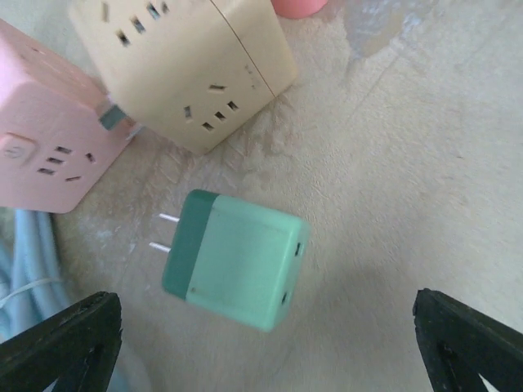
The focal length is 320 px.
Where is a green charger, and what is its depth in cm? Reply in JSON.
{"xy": [234, 257], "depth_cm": 10.9}
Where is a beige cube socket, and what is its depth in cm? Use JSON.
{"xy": [191, 67], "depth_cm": 9.8}
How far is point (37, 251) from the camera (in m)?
0.152
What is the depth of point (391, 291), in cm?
11.6
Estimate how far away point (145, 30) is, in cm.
9.7
